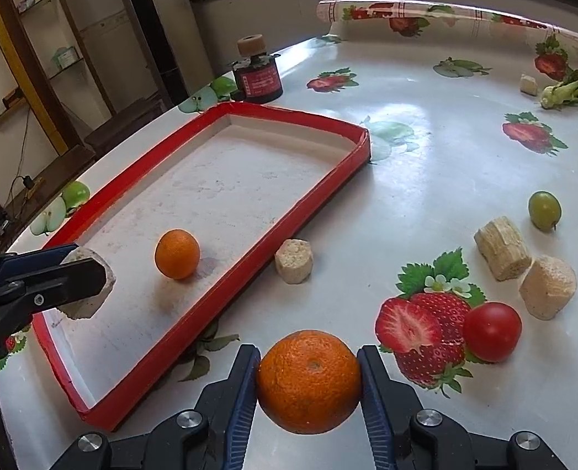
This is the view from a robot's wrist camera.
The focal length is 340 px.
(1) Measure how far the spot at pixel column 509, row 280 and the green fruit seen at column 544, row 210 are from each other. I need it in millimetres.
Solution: 61
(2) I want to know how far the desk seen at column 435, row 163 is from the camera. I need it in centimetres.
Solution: 27.1
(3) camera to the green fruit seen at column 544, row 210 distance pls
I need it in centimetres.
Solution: 18.9
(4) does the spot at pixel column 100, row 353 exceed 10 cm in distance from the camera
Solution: yep
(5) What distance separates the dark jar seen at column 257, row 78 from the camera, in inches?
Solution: 15.9
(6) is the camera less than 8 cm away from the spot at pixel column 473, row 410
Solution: nope
